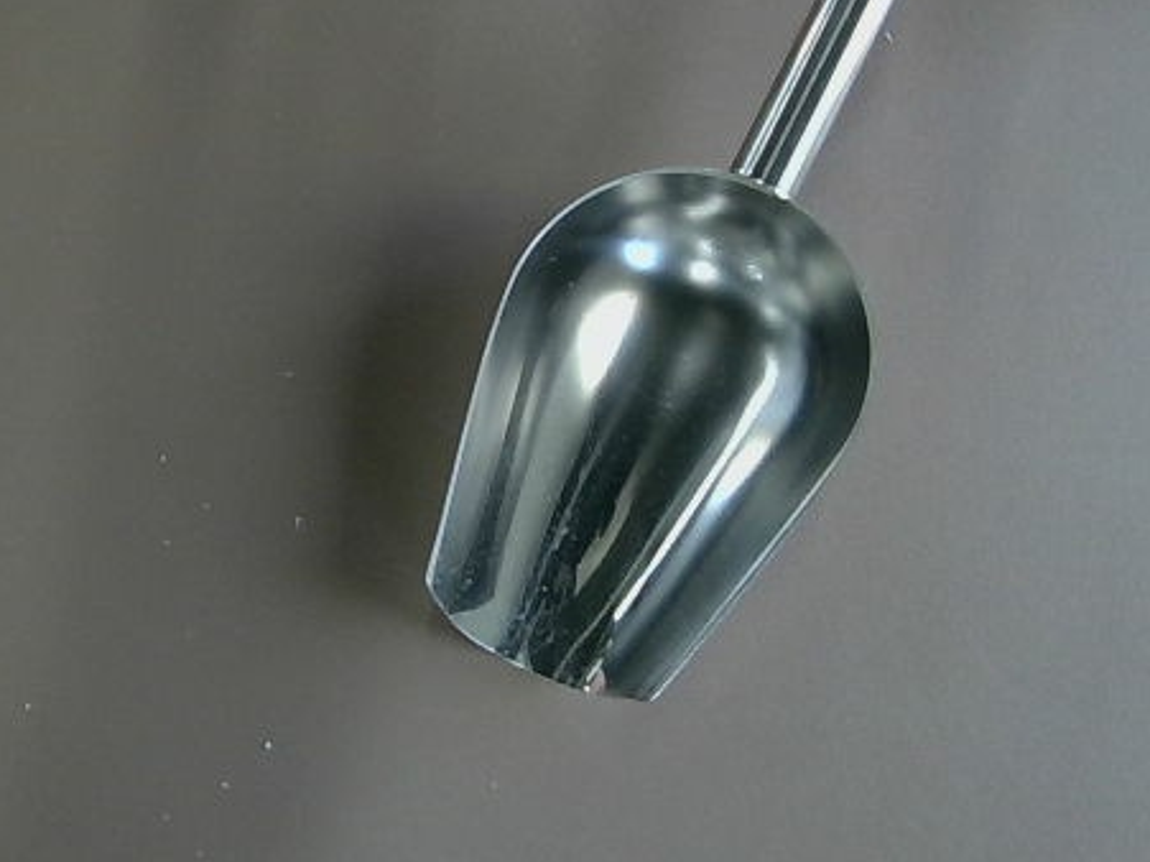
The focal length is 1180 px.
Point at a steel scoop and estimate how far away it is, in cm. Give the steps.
Pixel: (671, 376)
Opposite edges: (577, 204), (863, 313)
Size in the image = sqrt((863 - 577)^2 + (313 - 204)^2) = 306 px
Real size ≈ 7.8 cm
Distance from the camera = focal length * real size / size in the image = 1180 * 7.8 / 306 = 30.1 cm
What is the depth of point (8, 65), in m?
0.355
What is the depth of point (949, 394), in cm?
34.0
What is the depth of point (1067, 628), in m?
0.333
